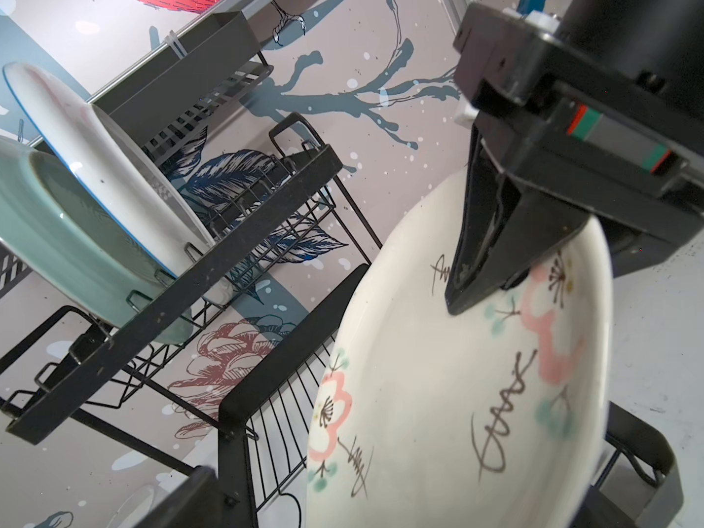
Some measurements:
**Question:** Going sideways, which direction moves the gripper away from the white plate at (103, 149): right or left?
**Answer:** right

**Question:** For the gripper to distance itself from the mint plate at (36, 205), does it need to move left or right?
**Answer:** right

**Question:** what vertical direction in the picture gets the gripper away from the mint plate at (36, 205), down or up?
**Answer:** down

